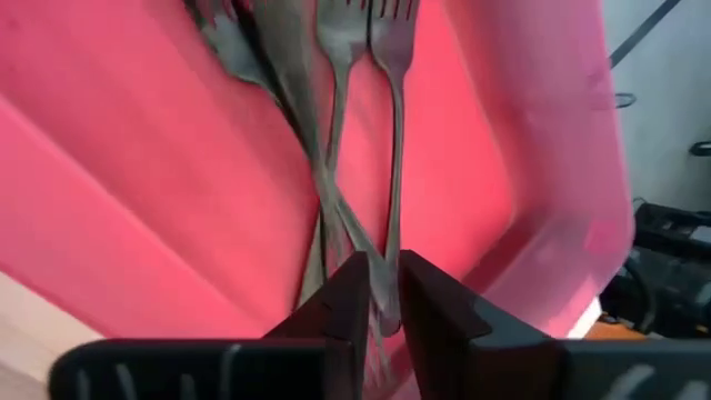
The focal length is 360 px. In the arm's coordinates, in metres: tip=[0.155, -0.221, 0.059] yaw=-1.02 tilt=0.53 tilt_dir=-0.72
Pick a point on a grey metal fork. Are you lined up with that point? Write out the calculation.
Grey metal fork: pixel (333, 188)
Where the gripper would land: (307, 217)
Offset right in the image ≈ 0.011 m
Offset up in the image ≈ 0.013 m
Image right, in the arm's axes = (cos(yaw), sin(yaw)) = (cos(-1.02), sin(-1.02)) = (0.523, -0.852)
Image up, in the arm's axes = (-sin(yaw), cos(yaw)) = (0.852, 0.523)
Move = offset right × image right + offset up × image up = 0.011 × (0.523, -0.852) + 0.013 × (0.852, 0.523) = (0.017, -0.003) m
Goal = tip + move = (0.155, -0.221) + (0.017, -0.003) = (0.172, -0.224) m
Distance to move = √(0.017² + (-0.003)²) = 0.017 m
Lined up (within 0.02 m)? 0.017 < 0.02, so yes
